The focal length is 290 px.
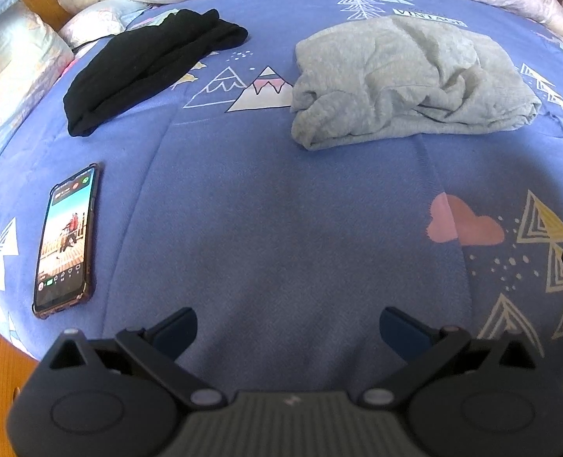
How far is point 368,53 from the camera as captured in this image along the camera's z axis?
0.238 meters

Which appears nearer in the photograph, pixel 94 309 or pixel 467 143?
pixel 94 309

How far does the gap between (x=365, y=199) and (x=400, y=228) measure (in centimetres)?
3.3

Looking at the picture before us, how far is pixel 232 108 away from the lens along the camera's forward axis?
0.288 meters

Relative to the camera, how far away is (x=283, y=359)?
0.152 m

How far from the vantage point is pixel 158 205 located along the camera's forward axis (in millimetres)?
226

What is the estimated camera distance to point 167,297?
7.13 inches

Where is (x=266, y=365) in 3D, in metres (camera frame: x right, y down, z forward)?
(-0.009, 0.077, 0.151)

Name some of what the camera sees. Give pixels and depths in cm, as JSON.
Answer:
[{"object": "bed", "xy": [285, 216], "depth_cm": 20.3}, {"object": "phone", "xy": [66, 240], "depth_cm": 21.3}, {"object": "black garment", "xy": [148, 64], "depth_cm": 33.4}]

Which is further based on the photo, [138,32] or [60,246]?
[138,32]

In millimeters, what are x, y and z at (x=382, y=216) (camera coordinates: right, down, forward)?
(69, -9, 193)

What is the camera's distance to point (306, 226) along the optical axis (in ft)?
0.644

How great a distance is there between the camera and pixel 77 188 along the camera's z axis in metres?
0.248

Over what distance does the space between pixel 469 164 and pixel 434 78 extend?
0.093 m

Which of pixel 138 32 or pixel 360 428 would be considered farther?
pixel 138 32

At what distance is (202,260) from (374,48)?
0.253 metres

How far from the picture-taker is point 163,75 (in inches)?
13.35

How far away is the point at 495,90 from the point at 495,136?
0.052 m
